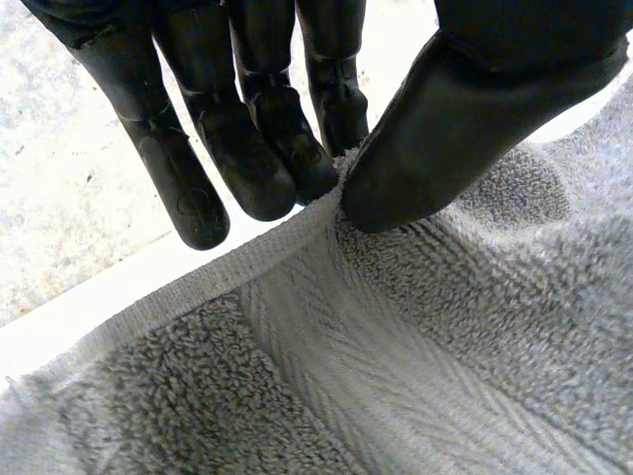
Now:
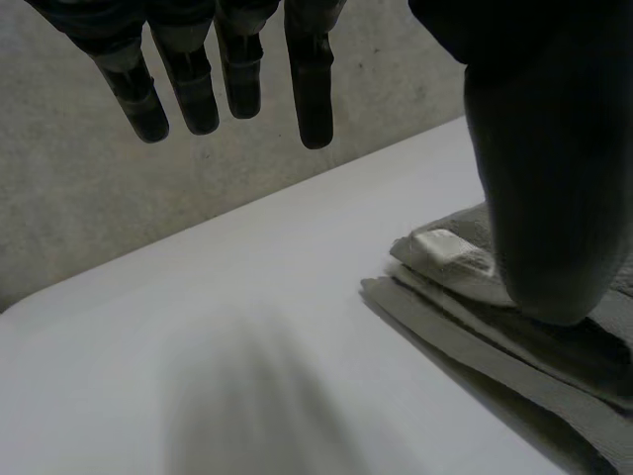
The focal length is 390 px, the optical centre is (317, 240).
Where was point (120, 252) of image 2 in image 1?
out of view
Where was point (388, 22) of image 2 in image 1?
out of view
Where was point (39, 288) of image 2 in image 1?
out of view
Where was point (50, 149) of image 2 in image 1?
out of view
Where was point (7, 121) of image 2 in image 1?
out of view
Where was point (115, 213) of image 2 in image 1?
out of view
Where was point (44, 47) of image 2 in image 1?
out of view
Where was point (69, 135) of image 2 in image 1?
out of view
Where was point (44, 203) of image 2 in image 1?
out of view
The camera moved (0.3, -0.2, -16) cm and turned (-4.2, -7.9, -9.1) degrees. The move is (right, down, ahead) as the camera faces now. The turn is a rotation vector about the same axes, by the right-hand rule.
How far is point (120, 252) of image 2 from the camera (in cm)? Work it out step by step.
Same point in image 1: out of view, so can't triangulate
Depth ≈ 60.7 cm
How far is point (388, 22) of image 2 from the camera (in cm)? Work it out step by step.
Same point in image 1: out of view, so can't triangulate
Depth ≈ 67.0 cm
